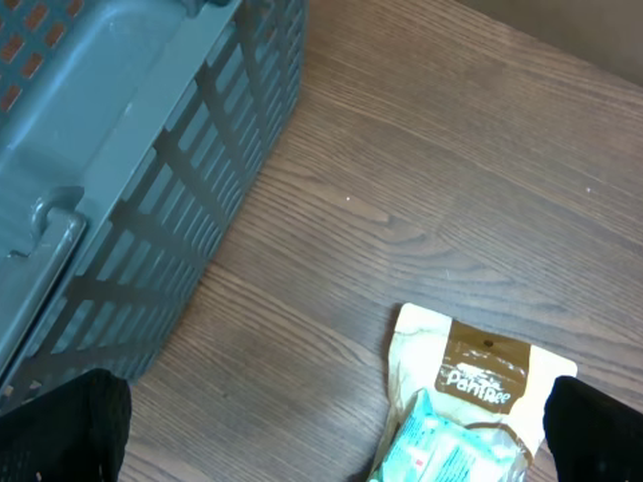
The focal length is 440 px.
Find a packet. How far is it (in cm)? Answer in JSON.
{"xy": [472, 376], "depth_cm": 35.0}
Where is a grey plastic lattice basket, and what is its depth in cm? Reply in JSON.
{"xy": [97, 111], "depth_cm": 42.0}
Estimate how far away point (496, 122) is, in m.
0.446
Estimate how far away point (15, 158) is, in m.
0.408
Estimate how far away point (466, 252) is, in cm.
41.7
